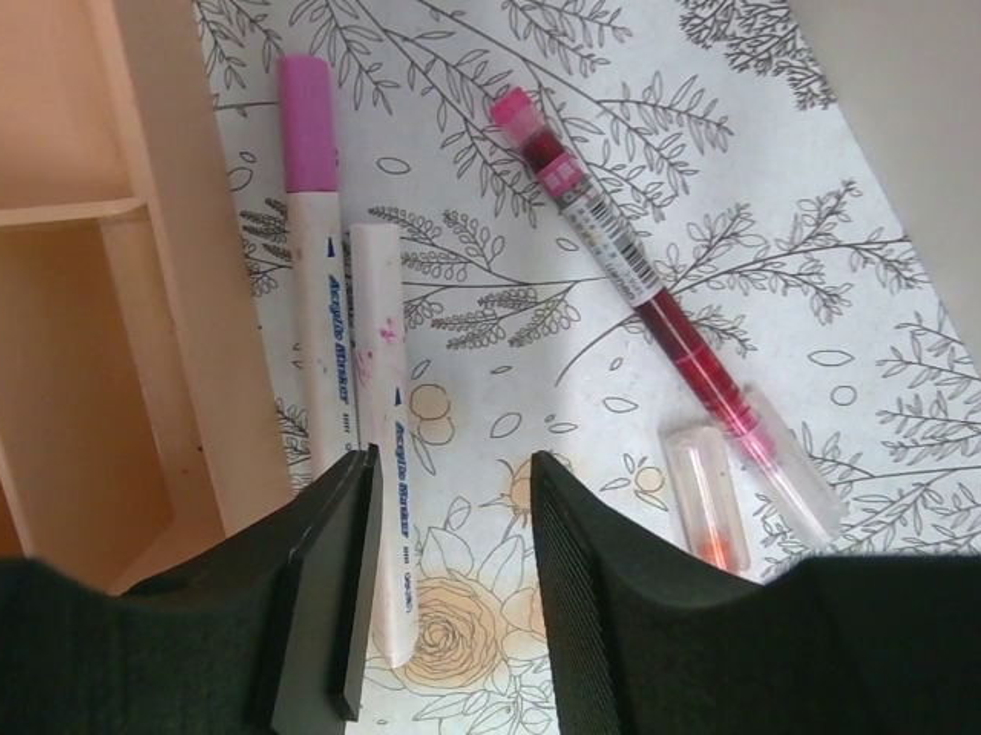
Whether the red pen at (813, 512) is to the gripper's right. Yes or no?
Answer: Yes.
